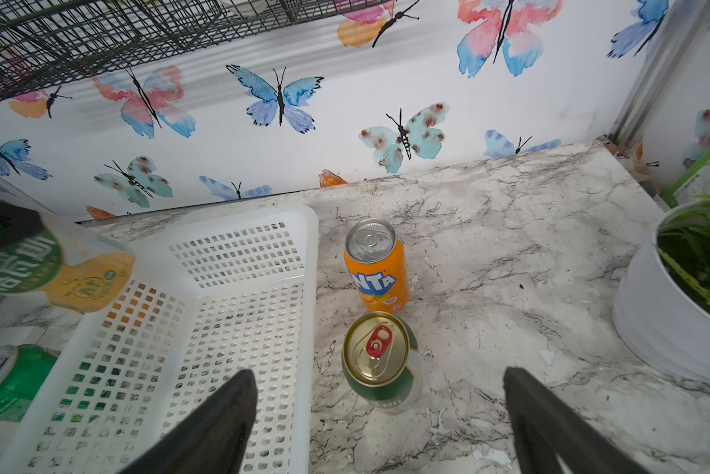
### Gripper needs to go left or right to reach the basket at (212, 310)? Reply in plain English.
To line up with the basket at (212, 310), the gripper must shift left.

### After going 0.1 m forward, am I still short of the basket at (212, 310)?
yes

### What about the can at (381, 348), within 0.07 m of the jaw tips?
no

